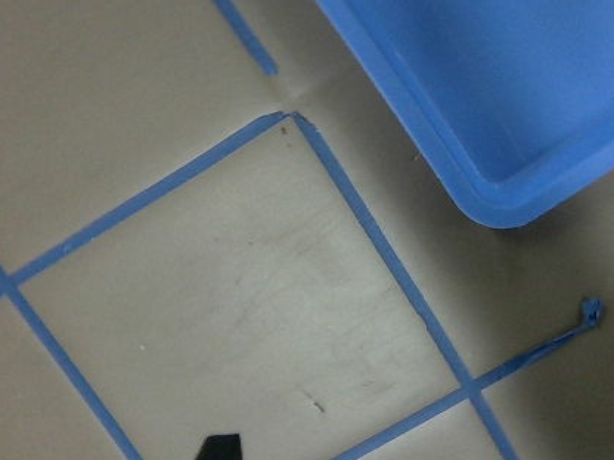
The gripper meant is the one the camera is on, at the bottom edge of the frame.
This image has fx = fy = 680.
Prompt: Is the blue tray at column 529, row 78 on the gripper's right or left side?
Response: right

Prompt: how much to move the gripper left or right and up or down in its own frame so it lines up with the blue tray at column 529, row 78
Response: Right by 3.1 inches, up by 4.1 inches.

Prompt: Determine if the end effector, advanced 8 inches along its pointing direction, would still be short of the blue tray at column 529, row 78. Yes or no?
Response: Yes.

